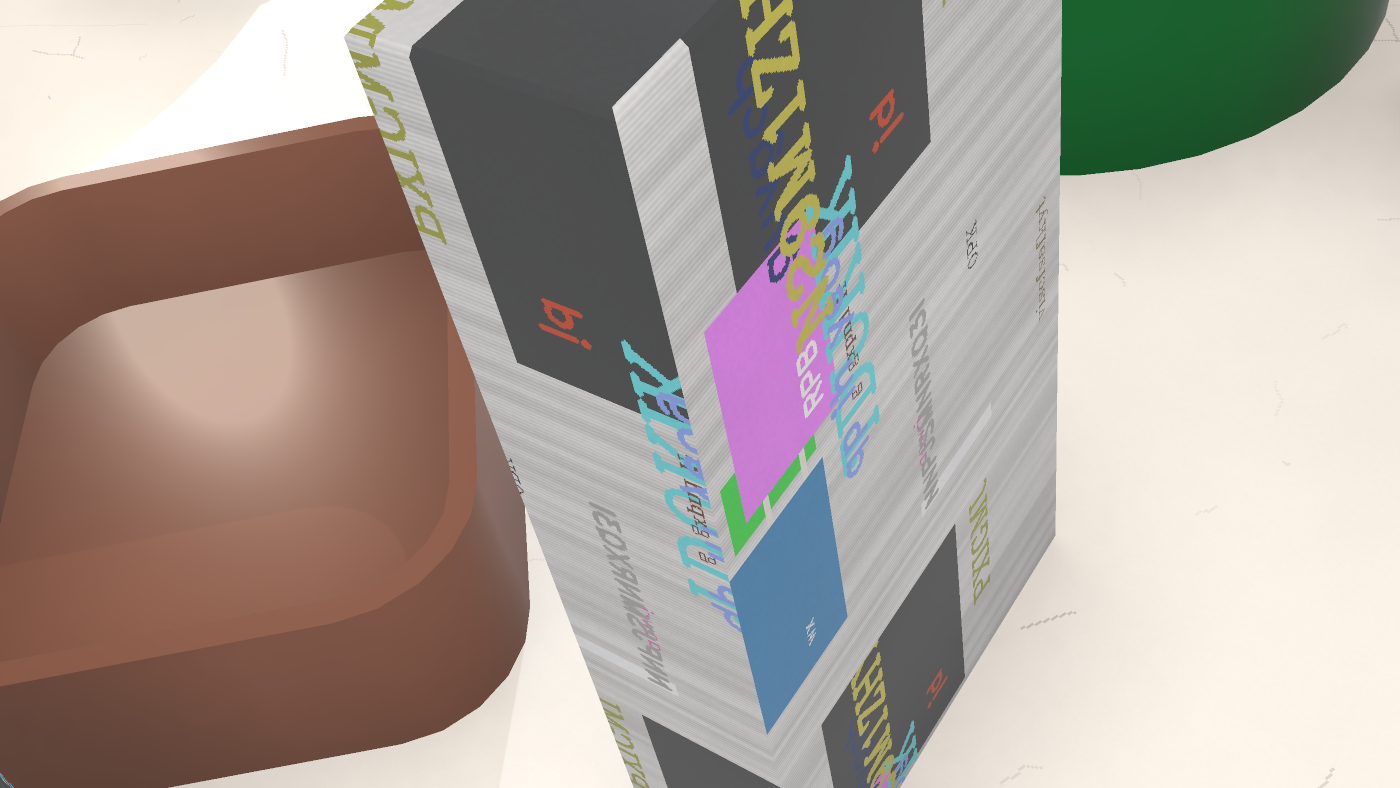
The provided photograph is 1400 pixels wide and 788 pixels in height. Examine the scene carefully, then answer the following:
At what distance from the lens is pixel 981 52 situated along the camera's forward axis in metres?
0.201

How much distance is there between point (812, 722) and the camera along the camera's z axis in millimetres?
231

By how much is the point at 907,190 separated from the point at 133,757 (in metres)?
0.186

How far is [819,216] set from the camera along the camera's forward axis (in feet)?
0.586

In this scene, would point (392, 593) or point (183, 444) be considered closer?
point (392, 593)

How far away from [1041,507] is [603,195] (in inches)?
6.52

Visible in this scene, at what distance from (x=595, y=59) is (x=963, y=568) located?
14.5 cm

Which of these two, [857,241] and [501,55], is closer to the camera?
[501,55]

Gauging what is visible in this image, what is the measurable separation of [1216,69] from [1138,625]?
135 mm

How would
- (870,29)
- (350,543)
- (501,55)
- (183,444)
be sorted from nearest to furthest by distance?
(501,55) < (870,29) < (350,543) < (183,444)

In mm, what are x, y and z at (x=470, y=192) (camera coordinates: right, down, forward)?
(-23, -21, 162)

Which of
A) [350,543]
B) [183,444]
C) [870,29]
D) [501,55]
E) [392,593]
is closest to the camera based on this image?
[501,55]

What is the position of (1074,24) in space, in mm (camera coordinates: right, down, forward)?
(81, -79, 343)

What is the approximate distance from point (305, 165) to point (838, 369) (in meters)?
0.209

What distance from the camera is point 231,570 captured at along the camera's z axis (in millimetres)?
331

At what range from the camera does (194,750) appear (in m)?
0.294

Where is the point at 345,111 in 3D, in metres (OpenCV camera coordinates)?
(-0.098, -0.078, 0.439)

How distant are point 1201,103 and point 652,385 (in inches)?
9.28

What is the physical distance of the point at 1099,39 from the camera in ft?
1.134

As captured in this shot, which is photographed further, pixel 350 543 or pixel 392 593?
pixel 350 543

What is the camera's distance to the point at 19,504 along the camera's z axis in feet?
1.160

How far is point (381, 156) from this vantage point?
1.208ft

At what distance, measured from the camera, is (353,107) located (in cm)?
44.0
